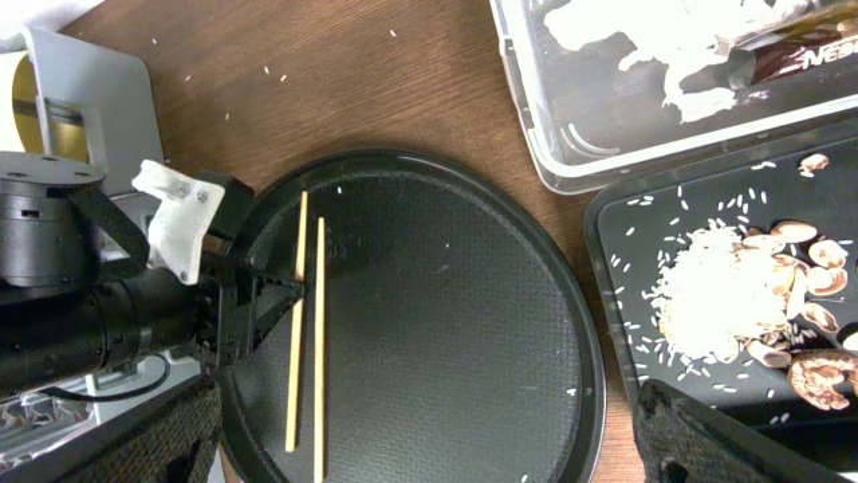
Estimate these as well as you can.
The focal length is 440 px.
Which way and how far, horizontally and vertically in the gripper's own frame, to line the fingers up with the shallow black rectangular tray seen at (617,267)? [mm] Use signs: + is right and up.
[134, -74]

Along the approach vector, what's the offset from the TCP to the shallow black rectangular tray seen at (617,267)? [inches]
7.9

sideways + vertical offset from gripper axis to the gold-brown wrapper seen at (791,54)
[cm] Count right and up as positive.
[20.5, 6.5]

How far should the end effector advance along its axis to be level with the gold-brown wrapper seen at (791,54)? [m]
0.194

